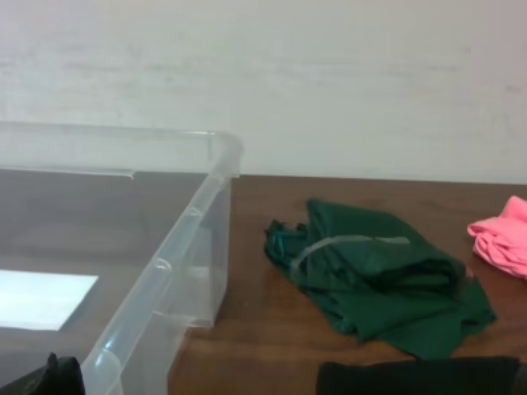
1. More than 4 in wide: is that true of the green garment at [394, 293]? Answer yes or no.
yes
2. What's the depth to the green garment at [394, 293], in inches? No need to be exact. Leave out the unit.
14
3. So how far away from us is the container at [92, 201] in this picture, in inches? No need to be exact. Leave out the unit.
15
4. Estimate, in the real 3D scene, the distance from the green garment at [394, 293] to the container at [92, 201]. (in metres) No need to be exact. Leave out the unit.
0.27
